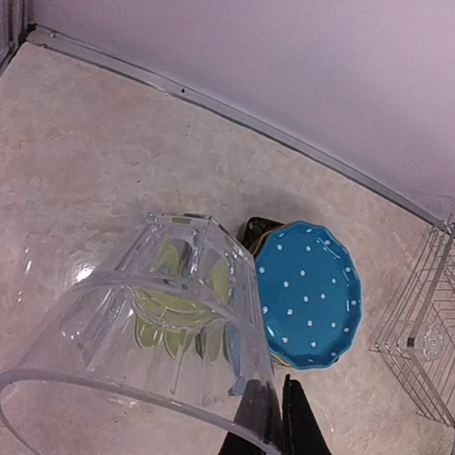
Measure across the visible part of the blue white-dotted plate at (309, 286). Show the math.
Actual size ≈ 19.6 cm
Edge pixels: (299, 221), (321, 367)
Apparent size = √((321 - 299)² + (367 - 221)²) = 148 px
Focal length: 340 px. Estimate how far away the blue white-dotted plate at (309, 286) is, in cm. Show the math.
Depth = focal length × actual size / apparent size = 340 × 19.6 / 148 = 45.0 cm
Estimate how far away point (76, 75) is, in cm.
37.9
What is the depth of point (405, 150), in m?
0.576
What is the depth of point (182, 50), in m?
0.425
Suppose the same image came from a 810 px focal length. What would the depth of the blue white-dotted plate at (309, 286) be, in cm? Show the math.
Depth = focal length × actual size / apparent size = 810 × 19.6 / 148 = 107.3 cm
